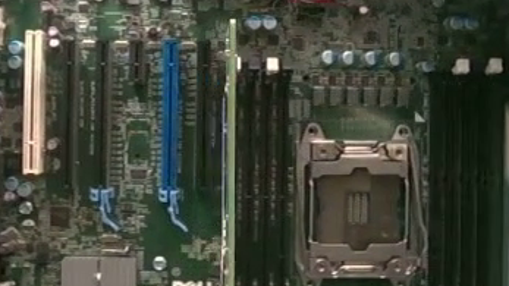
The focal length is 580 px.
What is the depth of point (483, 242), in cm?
35.4
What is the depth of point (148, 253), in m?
0.35
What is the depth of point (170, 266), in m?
0.35
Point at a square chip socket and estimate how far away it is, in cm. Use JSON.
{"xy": [357, 198], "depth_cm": 35.3}
